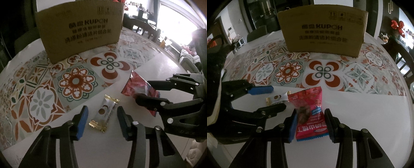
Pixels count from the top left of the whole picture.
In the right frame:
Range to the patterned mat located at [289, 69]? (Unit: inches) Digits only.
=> 8
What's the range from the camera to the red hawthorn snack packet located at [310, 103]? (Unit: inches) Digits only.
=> 4
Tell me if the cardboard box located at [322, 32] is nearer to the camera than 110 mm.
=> no
